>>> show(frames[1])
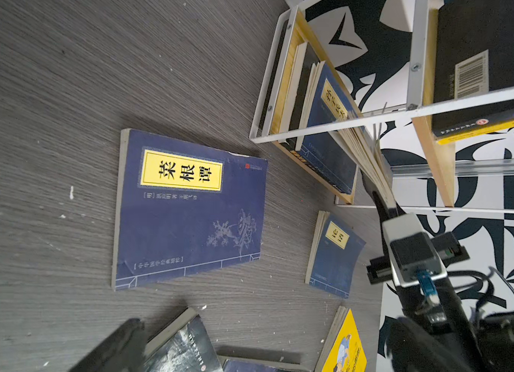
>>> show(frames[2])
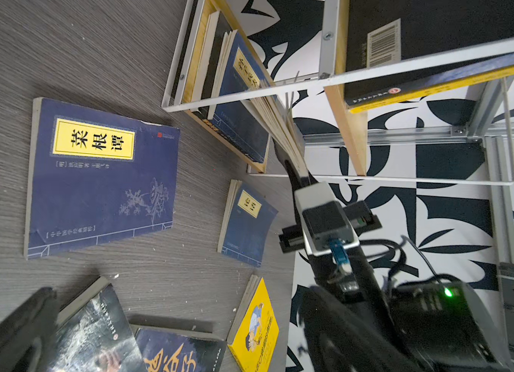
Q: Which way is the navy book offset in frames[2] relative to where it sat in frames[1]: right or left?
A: left
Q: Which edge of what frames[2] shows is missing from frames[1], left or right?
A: right
